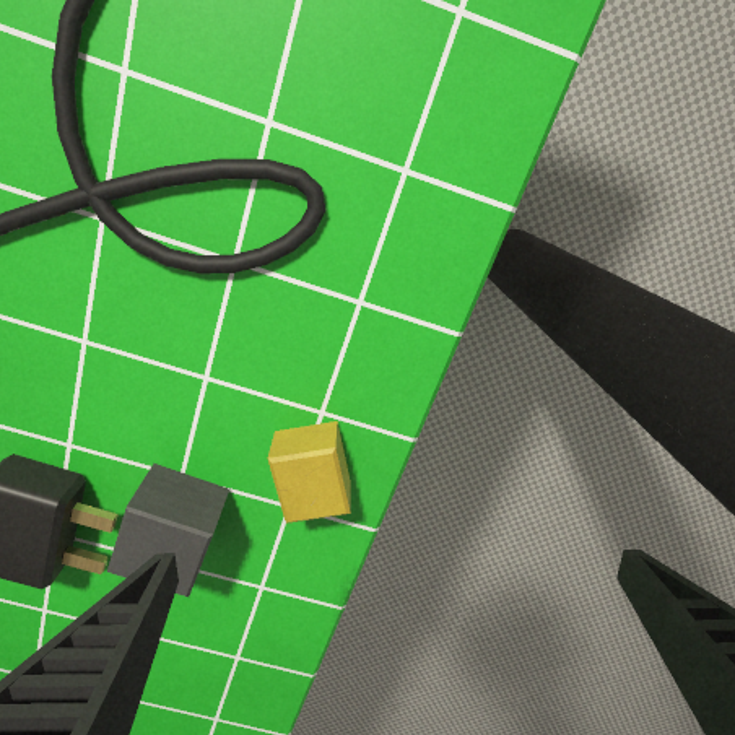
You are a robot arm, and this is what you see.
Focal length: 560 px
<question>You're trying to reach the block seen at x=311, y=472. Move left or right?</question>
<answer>left</answer>
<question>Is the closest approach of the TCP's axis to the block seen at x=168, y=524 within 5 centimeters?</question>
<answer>no</answer>
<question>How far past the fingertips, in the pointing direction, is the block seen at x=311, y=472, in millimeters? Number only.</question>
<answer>92</answer>
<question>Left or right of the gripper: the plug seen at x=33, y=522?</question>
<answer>left</answer>
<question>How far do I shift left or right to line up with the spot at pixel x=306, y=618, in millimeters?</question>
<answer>25 left</answer>
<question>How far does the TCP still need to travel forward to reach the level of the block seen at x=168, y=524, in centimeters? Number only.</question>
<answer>8.5</answer>
